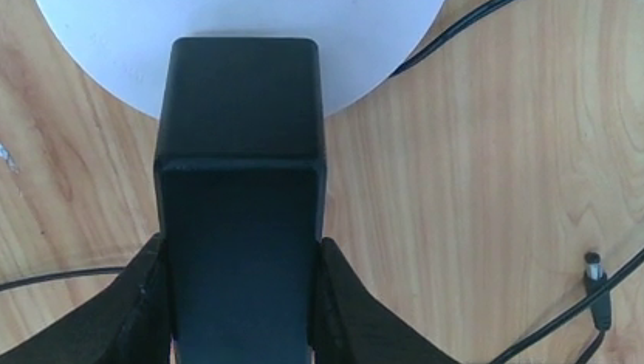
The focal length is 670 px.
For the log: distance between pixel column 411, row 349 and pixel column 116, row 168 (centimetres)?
13.5 cm
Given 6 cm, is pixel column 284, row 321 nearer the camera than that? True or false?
false
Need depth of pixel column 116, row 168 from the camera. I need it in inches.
7.7 in
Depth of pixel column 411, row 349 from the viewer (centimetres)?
8.5 cm
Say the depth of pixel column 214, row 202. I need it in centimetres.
11.7 cm
